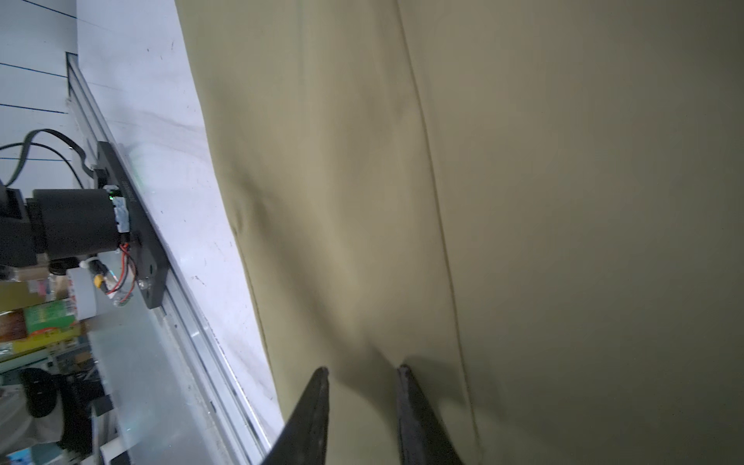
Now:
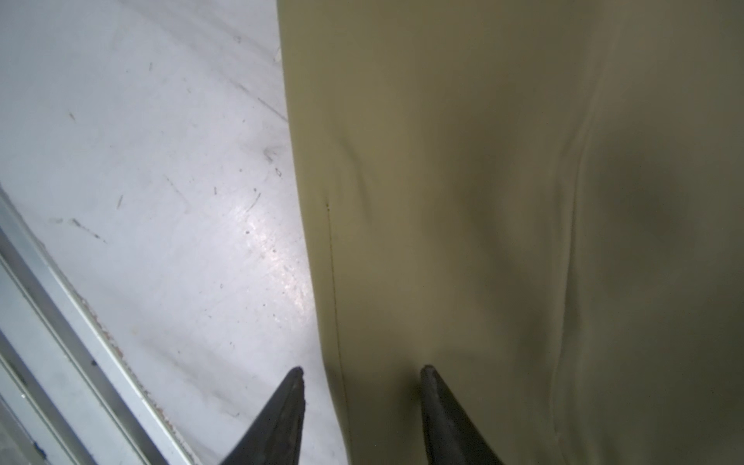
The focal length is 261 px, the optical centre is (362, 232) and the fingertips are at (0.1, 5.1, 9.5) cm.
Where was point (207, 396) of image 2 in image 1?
[257, 384]
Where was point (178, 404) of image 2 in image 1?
[248, 387]
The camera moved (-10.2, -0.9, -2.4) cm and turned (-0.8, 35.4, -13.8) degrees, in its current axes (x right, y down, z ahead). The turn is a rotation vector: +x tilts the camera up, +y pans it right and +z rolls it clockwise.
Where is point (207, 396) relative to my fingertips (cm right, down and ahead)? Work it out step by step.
Match in image 1: (257, 384)
Lens distortion: small
Without the rotation = (257, 384) rotated by (0.8, -35.4, 13.8) degrees = (-122, 418)
Shift in x = -122 - 207 = -329 px
Pixels from centre = -122 - 362 = -484 px
Depth = (focal length × move right - pixels from centre × move ahead) / shift = (261 × (-10.2) - (-484) × (-2.4)) / (-329) = (-2662.2 - 1161.6) / (-329) = -3823.8 / (-329) = 11.6 cm
Right of the camera ≈ -6.9 cm
Down from the camera ≈ 6.9 cm
Offset = (right, down, depth) - fingertips = (-6.9, 6.9, 11.6) - (0.1, 5.1, 9.5) = (-7.0, 1.8, 2.1) cm
Between the fingers? no
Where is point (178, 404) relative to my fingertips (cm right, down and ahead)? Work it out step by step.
Match in image 1: (248, 387)
Lens distortion: small
Without the rotation = (248, 387) rotated by (0.8, -35.4, 13.8) degrees = (-156, 427)
Shift in x = -156 - 178 = -334 px
Pixels from centre = -156 - 362 = -518 px
Depth = (focal length × move right - pixels from centre × move ahead) / shift = (261 × (-10.2) - (-518) × (-2.4)) / (-334) = (-2662.2 - 1243.2) / (-334) = -3905.4 / (-334) = 11.7 cm
Right of the camera ≈ -8.3 cm
Down from the camera ≈ 7.2 cm
Offset = (right, down, depth) - fingertips = (-8.3, 7.2, 11.7) - (0.1, 5.1, 9.5) = (-8.4, 2.1, 2.2) cm
Between the fingers? no
